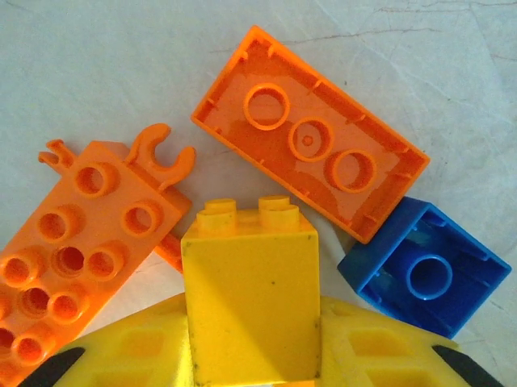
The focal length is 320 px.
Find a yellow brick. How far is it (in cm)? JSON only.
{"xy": [252, 268], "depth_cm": 7.3}
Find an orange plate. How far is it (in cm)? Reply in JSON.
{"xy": [275, 110], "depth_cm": 9.4}
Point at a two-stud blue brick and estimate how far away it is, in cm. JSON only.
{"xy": [424, 272], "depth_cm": 9.3}
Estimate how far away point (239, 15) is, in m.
0.099
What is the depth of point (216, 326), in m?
0.074
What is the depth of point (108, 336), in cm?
6.9
